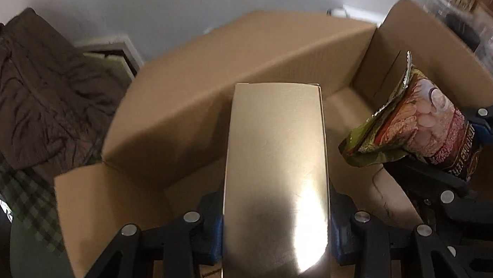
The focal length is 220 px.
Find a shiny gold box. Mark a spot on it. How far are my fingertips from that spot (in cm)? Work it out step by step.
Where the fingertips would meet: at (274, 175), depth ≈ 13.1 cm
Shiny gold box: at (276, 209), depth ≈ 8.3 cm
Ahead = object depth − fingertip depth = 8.3 − 13.1 = -4.8 cm
Right of the fingertips ≈ 0.1 cm
Down from the fingertips ≈ 0.2 cm
Distance = √(ahead² + right² + down²) = √((-4.8)² + 0.1² + 0.2²) = 4.8 cm
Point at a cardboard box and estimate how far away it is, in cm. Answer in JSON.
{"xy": [165, 147], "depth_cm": 13.3}
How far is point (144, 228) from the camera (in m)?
0.109
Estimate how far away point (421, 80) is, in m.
0.098
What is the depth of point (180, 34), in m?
0.451
